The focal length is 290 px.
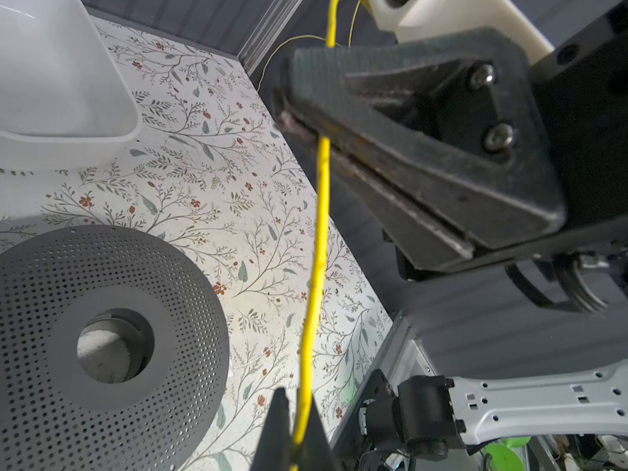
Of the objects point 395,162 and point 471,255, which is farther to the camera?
point 471,255

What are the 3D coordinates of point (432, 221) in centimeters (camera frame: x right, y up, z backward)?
(3.6, 0.4, -9.3)

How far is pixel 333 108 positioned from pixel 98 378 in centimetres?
30.7

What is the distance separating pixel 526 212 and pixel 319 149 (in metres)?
0.056

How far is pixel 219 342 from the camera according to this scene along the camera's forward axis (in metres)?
0.283

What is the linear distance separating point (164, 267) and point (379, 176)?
25.4cm

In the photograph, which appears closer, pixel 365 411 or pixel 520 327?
pixel 365 411

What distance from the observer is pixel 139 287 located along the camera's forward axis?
0.248m

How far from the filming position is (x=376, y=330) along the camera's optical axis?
62.3 cm

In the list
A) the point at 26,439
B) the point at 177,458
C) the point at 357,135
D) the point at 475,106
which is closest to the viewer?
the point at 357,135

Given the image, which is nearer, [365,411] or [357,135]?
[357,135]

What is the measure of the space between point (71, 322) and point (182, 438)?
0.389 ft

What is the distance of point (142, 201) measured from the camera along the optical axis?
362 mm

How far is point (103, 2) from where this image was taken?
1.560 ft

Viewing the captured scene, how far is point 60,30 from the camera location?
1.173 ft

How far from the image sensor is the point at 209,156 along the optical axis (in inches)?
19.33

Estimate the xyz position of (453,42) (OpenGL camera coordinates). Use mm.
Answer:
(43, 56, -95)

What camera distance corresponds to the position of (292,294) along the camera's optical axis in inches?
19.20

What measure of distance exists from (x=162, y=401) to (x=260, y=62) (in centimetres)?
78.8

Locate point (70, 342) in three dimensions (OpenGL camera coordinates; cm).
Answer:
(-17.6, -7.3, -19.7)

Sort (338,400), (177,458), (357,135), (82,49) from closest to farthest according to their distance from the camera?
(357,135) < (177,458) < (82,49) < (338,400)

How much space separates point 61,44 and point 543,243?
1.769ft

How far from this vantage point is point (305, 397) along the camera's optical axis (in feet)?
0.274
